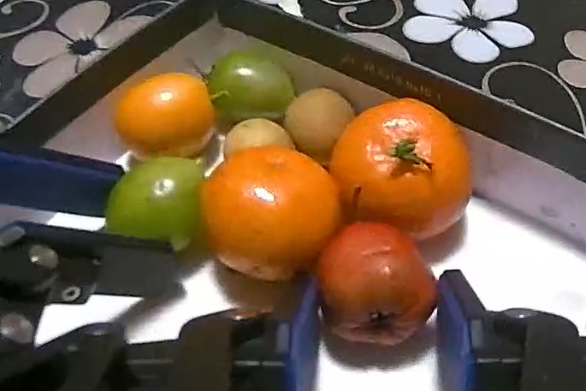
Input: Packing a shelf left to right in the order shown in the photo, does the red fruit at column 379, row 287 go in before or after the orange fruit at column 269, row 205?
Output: After
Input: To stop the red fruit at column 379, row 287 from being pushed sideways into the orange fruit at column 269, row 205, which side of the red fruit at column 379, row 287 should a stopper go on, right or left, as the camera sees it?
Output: Left
